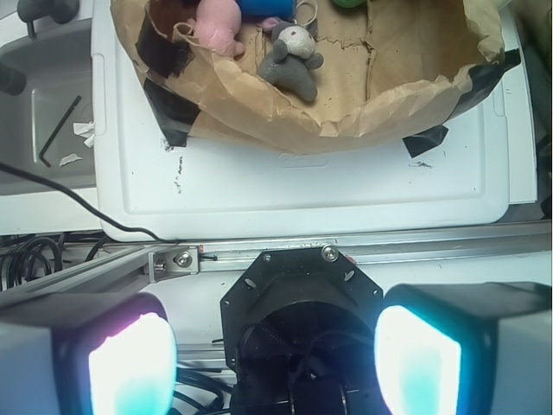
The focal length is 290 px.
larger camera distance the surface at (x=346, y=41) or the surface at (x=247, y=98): surface at (x=346, y=41)
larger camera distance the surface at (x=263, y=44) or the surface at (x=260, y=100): surface at (x=263, y=44)
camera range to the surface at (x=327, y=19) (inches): 10.6
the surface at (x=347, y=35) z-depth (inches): 10.6
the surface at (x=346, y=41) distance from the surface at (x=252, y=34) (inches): 3.6
